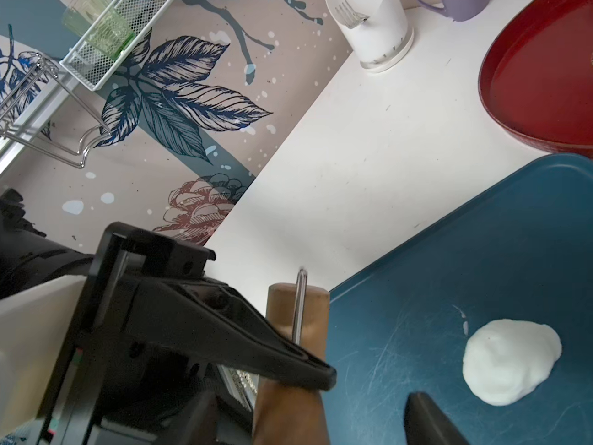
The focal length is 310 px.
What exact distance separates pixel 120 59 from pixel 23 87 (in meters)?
0.179

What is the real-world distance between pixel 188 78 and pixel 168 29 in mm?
85

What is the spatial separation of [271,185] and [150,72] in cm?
31.3

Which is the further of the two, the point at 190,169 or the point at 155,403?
the point at 190,169

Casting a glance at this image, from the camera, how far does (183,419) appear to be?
8.0cm

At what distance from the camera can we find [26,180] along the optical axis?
0.591 m

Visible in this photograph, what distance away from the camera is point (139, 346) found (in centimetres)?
12.6

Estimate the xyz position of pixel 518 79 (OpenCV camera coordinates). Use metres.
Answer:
(0.300, -0.178, 0.406)

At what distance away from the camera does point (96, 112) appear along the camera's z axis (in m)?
0.608

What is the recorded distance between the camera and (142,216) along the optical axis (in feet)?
2.323

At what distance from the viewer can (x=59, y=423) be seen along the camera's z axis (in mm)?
116

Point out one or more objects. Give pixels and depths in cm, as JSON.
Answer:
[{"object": "dough", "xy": [510, 361], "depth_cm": 24.7}]

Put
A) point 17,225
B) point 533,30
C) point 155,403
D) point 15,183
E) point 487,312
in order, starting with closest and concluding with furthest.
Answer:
point 155,403 → point 17,225 → point 487,312 → point 533,30 → point 15,183

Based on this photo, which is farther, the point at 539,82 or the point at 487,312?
the point at 539,82

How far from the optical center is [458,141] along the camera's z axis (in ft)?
1.379

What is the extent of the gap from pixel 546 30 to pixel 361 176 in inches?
12.24

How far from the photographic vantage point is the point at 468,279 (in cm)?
31.6

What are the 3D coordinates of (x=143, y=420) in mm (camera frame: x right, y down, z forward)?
(-58, 71, 118)
